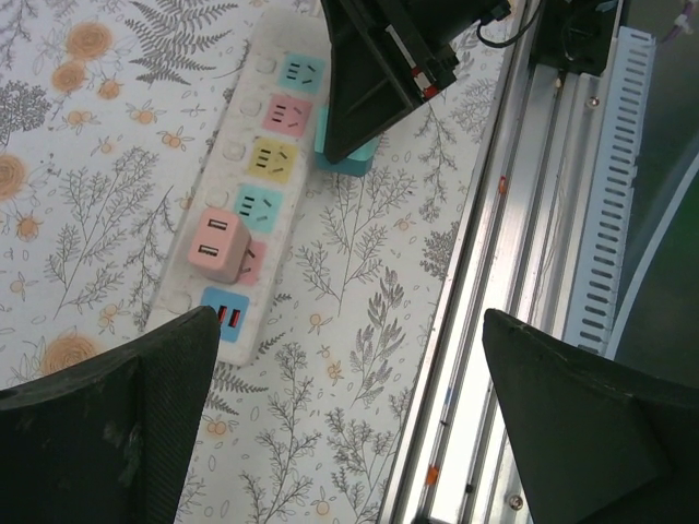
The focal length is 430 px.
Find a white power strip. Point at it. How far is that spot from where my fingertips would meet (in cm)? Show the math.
Where the fingertips would meet: pixel (348, 316), depth ≈ 14.9 cm
White power strip: pixel (260, 161), depth ≈ 33.7 cm
Forward = object depth - fingertip depth = 33.7 - 14.9 = 18.8 cm
Right of the fingertips ≈ -6.8 cm
Down from the fingertips ≈ -9.9 cm
Straight-line distance = √(forward² + right² + down²) = √(18.8² + (-6.8)² + (-9.9)²) = 22.3 cm
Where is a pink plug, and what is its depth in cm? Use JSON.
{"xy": [222, 237], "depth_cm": 27.2}
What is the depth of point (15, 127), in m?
0.368
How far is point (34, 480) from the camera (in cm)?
6.6
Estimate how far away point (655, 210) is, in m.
0.375
